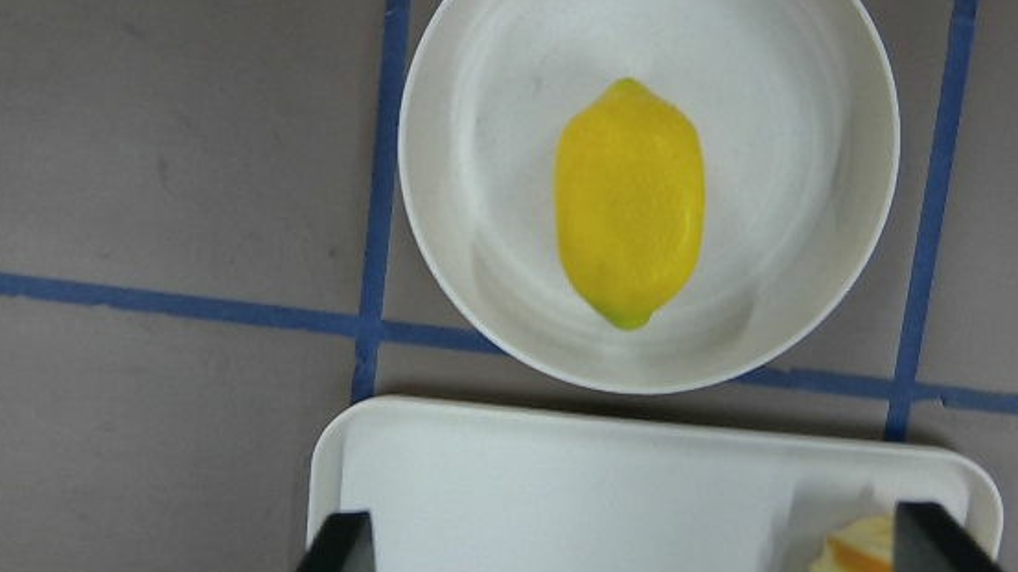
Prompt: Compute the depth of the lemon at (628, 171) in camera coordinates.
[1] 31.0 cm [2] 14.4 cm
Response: [1]

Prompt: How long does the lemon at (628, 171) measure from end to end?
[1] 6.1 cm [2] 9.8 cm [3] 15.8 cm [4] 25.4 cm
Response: [2]

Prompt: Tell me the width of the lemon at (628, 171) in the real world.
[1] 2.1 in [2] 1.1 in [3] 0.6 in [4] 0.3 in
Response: [1]

